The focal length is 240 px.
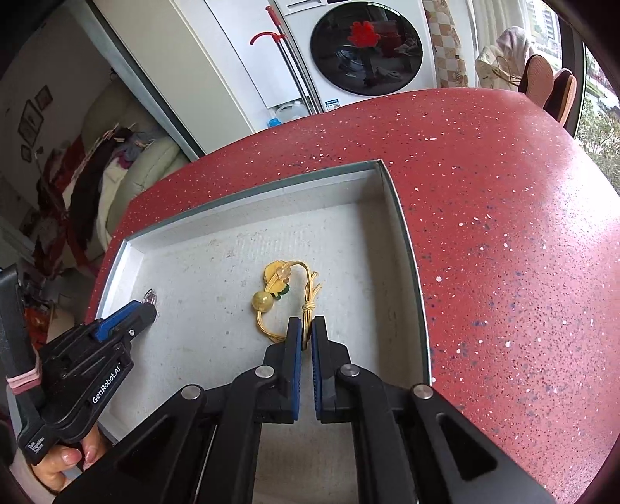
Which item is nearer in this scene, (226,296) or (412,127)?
(226,296)

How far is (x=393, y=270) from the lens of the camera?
0.135m

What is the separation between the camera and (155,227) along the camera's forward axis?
0.209m

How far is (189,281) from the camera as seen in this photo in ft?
0.629

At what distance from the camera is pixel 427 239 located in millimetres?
140

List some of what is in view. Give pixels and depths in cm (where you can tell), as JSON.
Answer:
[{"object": "tray floor", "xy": [193, 271], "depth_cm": 19.5}, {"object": "yellow cord bracelet", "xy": [271, 289]}, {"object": "red table", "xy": [503, 232], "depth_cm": 11.9}]

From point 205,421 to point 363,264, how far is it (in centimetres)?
12.0

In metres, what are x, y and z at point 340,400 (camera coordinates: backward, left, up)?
(-0.068, -0.012, -0.044)

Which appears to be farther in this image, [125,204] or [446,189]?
[125,204]

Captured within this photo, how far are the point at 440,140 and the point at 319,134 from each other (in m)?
0.134

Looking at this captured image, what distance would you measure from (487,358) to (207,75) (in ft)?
3.238

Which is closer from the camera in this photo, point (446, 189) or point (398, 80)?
point (446, 189)

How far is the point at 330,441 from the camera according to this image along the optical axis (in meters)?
0.100

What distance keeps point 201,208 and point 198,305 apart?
0.081m

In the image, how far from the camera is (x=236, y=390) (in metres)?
0.068

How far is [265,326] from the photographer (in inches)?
5.76

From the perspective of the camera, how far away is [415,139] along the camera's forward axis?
0.188 meters

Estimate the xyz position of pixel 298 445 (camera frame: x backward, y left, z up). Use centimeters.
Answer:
(-10.3, 0.2, -9.9)
